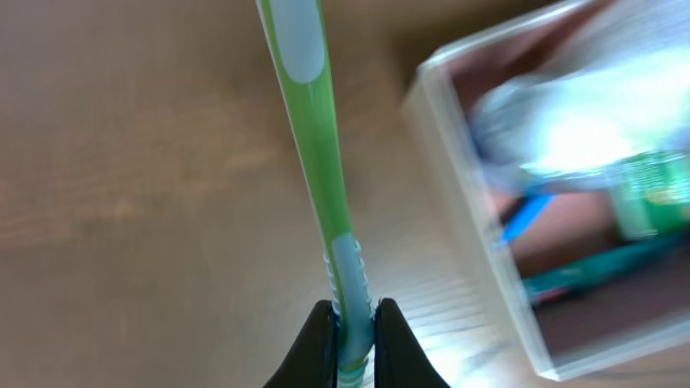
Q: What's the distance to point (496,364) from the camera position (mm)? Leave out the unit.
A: 281
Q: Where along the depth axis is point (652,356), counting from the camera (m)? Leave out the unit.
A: 0.28
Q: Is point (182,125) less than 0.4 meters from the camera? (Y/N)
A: Y
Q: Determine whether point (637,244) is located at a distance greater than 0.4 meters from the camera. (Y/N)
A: N
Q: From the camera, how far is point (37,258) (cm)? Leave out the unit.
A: 29
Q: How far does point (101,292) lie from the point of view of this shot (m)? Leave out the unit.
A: 0.29
